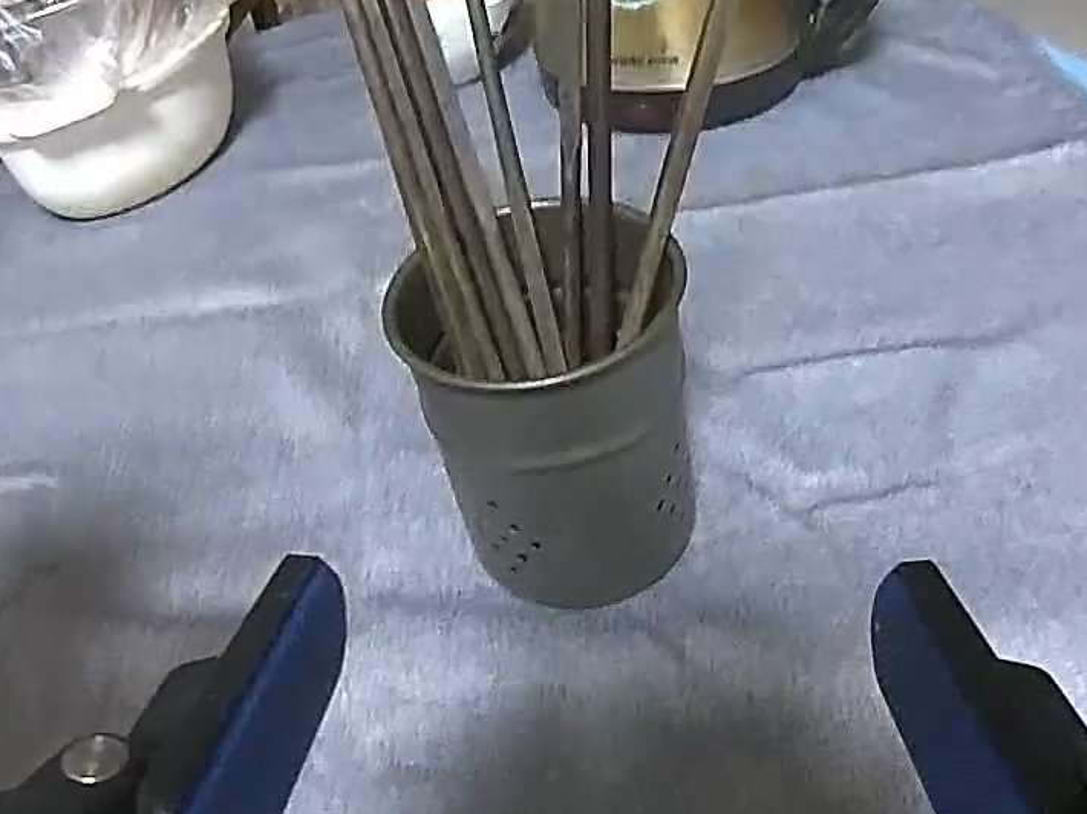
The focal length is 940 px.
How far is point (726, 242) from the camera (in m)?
0.42
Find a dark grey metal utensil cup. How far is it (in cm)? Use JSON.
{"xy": [571, 472], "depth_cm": 24.0}
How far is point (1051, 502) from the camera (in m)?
0.28
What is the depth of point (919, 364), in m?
0.34
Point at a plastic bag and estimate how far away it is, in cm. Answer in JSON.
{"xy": [69, 16], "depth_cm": 43.9}
